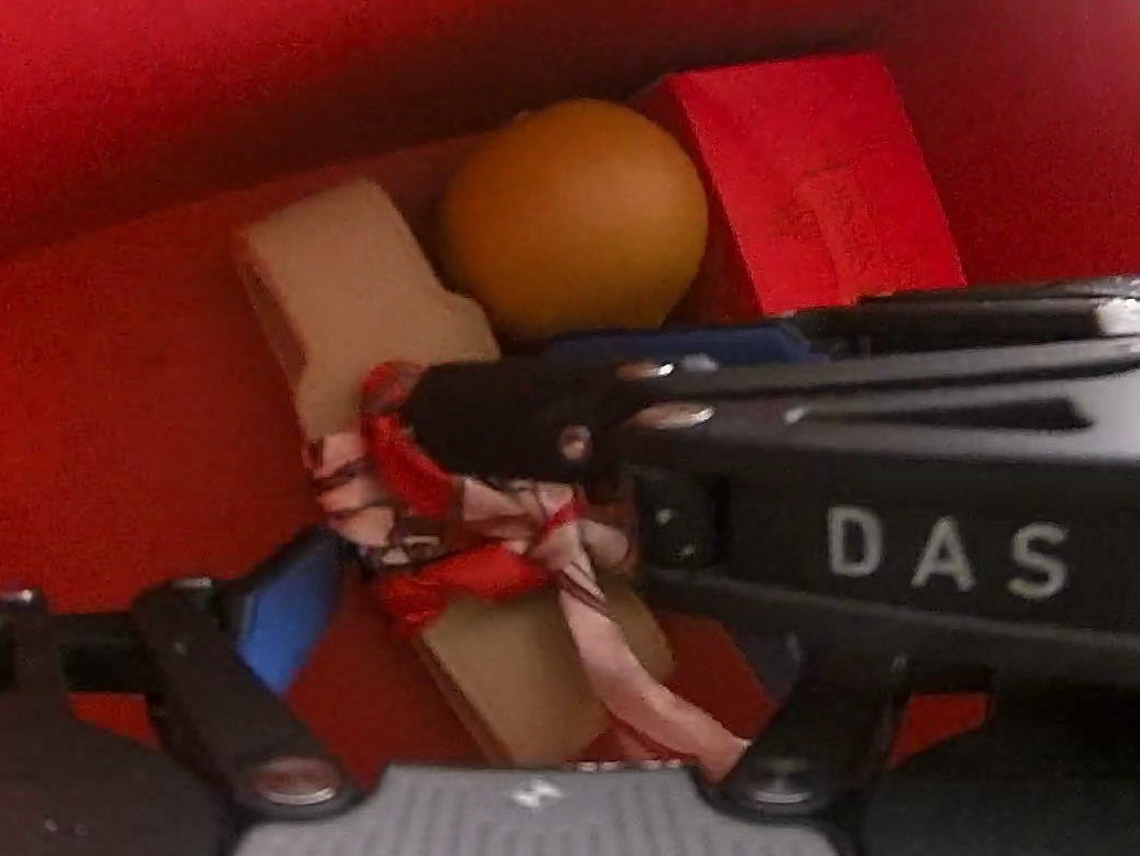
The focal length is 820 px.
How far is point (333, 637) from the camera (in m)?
0.175
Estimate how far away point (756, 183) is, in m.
0.190
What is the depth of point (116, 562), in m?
0.160
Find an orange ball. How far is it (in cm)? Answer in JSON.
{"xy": [576, 216], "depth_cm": 16.4}
